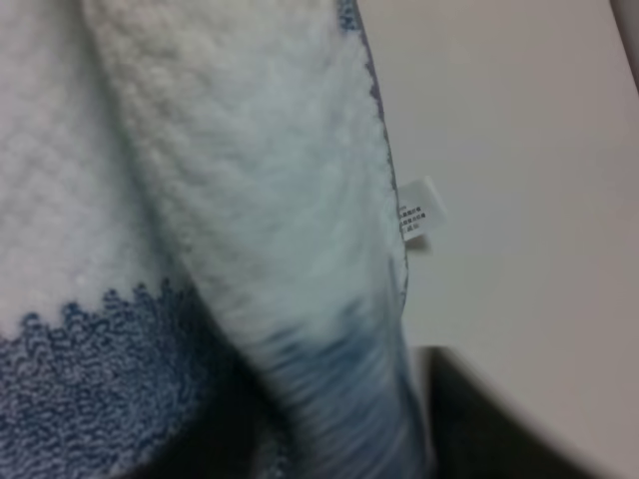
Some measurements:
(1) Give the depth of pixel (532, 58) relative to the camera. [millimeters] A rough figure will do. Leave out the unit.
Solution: 271
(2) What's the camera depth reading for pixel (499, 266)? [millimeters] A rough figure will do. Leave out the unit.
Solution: 267
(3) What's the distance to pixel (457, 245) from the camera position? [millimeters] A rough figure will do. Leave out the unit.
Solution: 255
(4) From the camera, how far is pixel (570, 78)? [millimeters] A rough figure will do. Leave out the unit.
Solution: 281
